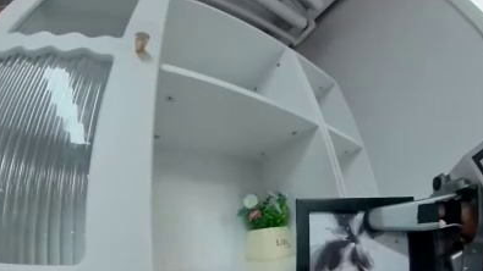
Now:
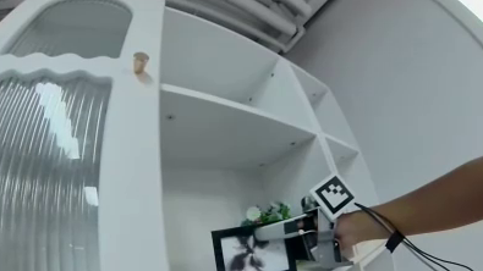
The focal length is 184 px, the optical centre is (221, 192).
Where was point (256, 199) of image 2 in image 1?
[254, 188]
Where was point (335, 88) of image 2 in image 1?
[342, 83]
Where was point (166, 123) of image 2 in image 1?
[165, 103]
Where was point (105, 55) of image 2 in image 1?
[109, 35]
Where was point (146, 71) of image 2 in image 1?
[146, 50]
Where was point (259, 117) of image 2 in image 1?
[260, 103]
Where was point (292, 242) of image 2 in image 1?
moved
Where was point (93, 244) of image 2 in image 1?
[82, 212]
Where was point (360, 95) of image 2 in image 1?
[367, 92]
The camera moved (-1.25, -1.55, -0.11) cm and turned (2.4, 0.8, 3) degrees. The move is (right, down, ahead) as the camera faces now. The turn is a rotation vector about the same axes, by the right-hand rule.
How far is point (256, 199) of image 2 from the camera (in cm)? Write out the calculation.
In image 1: (254, 188)
Lens distortion: small
Without the rotation = (254, 188) rotated by (-2.4, -0.8, -3) degrees = (251, 194)
Parallax in x = 251 - 256 = -5 px, too small to triangulate
Depth ≈ 57.3 cm
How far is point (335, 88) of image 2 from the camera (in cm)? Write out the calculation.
In image 1: (342, 83)
Lens distortion: too large to triangulate
Depth ≈ 92.0 cm
